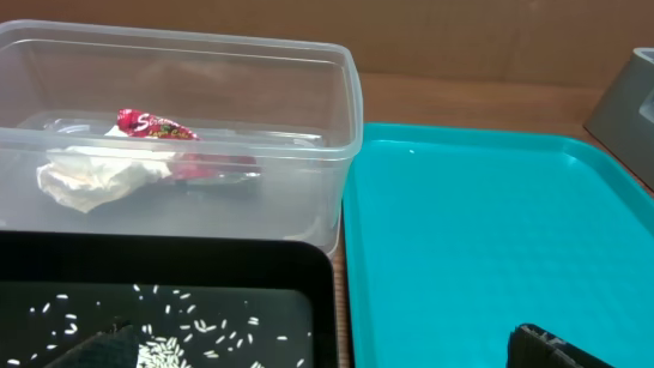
[request] Quick one: fingertip distance to the crinkled red snack wrapper at column 140, row 124?
[reply] About 30.3 centimeters straight-line.
[request] Quick one: fingertip distance to the black tray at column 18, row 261?
[reply] About 25.3 centimeters straight-line.
